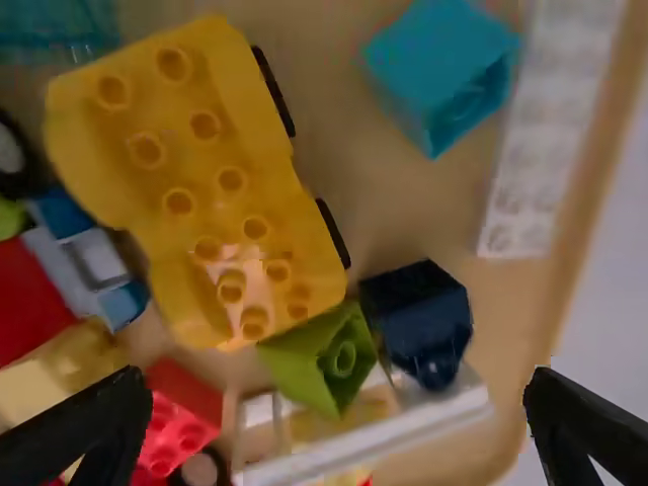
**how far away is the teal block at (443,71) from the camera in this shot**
Roughly 11.9 cm

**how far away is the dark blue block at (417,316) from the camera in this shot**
Roughly 14.0 cm

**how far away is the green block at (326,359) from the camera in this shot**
Roughly 14.7 cm

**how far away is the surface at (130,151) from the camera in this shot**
Roughly 10.5 cm

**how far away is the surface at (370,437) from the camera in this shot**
Roughly 14.6 cm

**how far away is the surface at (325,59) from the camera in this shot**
Roughly 13.1 cm

